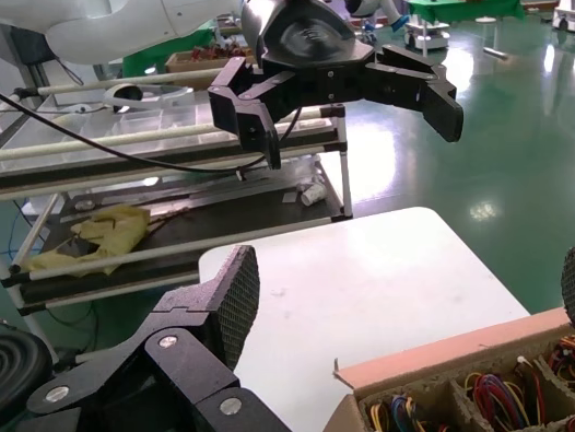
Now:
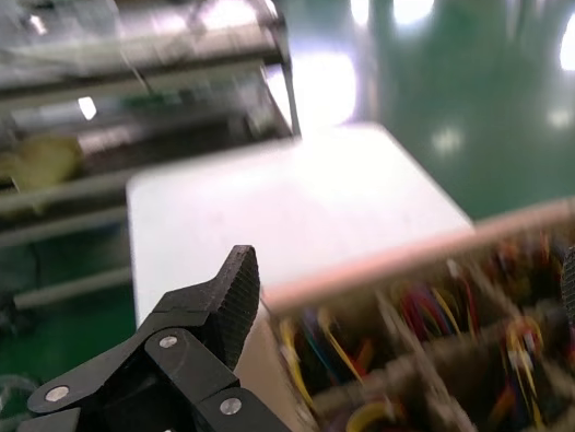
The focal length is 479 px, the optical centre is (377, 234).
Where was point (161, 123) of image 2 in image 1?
[224, 199]
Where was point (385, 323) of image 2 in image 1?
[461, 411]
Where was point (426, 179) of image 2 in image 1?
[477, 261]
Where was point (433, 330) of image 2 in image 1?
[505, 422]
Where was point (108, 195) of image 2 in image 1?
[175, 265]
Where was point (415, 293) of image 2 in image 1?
[487, 382]
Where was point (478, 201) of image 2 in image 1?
[520, 275]
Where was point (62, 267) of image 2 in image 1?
[121, 328]
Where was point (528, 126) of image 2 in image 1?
[568, 201]
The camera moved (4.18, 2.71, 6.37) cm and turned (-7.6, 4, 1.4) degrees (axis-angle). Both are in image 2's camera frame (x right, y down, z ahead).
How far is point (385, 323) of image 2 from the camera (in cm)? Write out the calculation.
Match in image 1: (461, 411)
Lens distortion: small
Without the rotation = (461, 411) rotated by (7.6, -4, -1.4) degrees = (428, 339)
Shift in x = 428 − 385 = 43 px
Pixels from centre = 428 − 377 = 51 px
Depth = (focal length × move right − pixels from centre × move ahead) ÷ shift = (479 × 4.18 − 51 × 6.37) ÷ 43 = (2002.22 − 324.87) ÷ 43 = 1677.35 ÷ 43 = 39.0 cm
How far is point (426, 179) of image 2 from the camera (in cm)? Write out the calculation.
Match in image 1: (477, 261)
Lens distortion: small
Without the rotation = (477, 261) rotated by (7.6, -4, -1.4) degrees = (442, 195)
Shift in x = 442 − 426 = 16 px
Pixels from centre = 442 − 377 = 65 px
Depth = (focal length × move right − pixels from centre × move ahead) ÷ shift = (479 × 4.18 − 65 × 6.37) ÷ 16 = (2002.22 − 414.05) ÷ 16 = 1588.17 ÷ 16 = 99.3 cm
